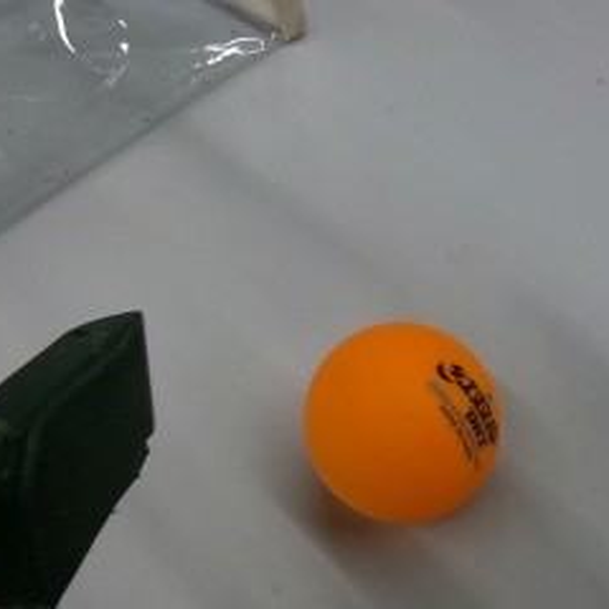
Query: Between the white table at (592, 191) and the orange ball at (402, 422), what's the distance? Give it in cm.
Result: 11.1 centimeters
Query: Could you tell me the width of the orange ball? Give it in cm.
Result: 3.8 centimeters
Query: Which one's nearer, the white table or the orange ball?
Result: the orange ball
